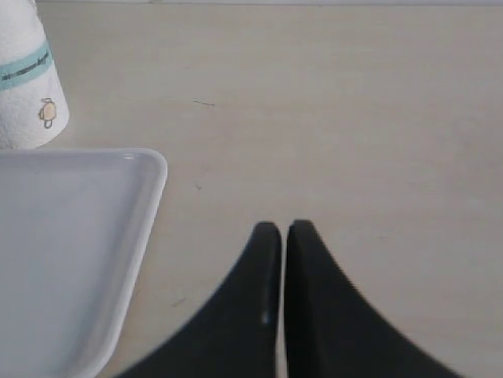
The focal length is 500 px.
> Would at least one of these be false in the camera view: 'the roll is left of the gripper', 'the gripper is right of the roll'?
No.
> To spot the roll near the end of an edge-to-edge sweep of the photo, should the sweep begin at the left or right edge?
Right.
